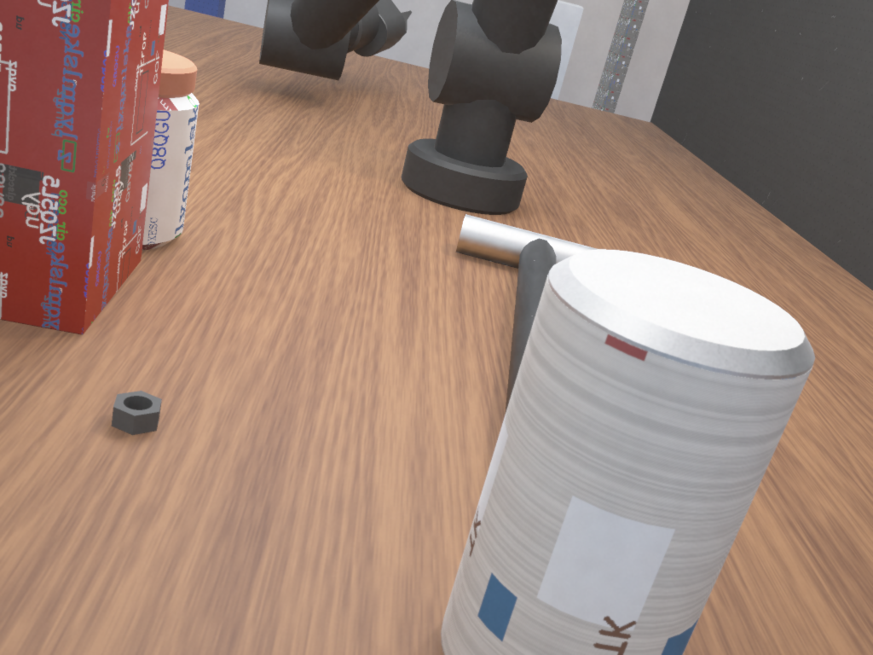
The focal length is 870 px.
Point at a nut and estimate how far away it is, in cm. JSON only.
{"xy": [136, 412], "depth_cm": 31.6}
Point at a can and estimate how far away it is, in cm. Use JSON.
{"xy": [624, 460], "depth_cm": 19.5}
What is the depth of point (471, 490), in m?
0.336
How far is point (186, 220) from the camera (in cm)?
53.6
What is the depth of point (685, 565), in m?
0.206
